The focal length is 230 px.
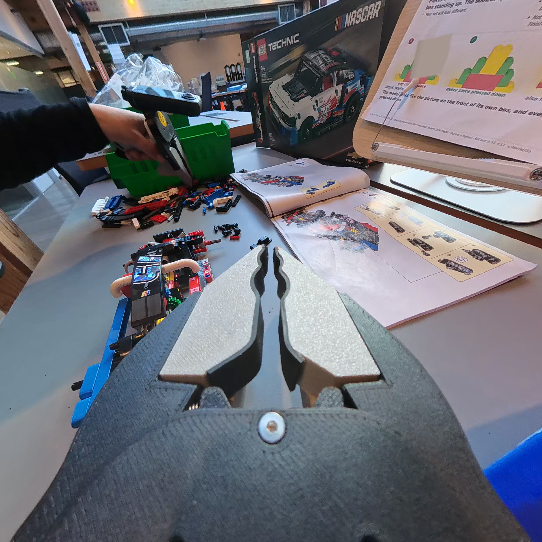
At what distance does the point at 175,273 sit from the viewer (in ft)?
0.883

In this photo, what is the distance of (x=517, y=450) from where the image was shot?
0.066 metres

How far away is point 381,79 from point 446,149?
0.172m

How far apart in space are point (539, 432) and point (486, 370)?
13.0cm

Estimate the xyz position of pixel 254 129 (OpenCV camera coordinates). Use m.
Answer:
(-0.054, -0.475, 0.761)

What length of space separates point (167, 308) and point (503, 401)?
0.861 feet

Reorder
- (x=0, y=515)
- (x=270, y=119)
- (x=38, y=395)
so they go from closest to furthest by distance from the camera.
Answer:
(x=0, y=515)
(x=38, y=395)
(x=270, y=119)

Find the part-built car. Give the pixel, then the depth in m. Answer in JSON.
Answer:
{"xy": [146, 281], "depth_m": 0.185}

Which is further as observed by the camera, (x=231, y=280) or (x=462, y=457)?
(x=231, y=280)

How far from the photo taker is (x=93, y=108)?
388 mm

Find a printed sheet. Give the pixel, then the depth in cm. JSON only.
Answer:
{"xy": [454, 88], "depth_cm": 28.1}

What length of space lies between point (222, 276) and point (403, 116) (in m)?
0.380

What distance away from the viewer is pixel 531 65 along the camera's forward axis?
23.0 centimetres

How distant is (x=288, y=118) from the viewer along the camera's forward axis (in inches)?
24.46

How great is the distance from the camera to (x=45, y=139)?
1.197 feet

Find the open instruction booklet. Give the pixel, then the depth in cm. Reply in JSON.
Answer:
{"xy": [381, 249], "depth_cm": 27.6}

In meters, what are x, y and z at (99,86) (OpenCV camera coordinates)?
(-3.499, -3.769, 4.639)

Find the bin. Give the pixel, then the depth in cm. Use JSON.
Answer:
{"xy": [202, 155], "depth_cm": 54.3}

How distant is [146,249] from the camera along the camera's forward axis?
22.7 centimetres

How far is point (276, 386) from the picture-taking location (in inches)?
6.85

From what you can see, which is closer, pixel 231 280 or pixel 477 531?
pixel 477 531
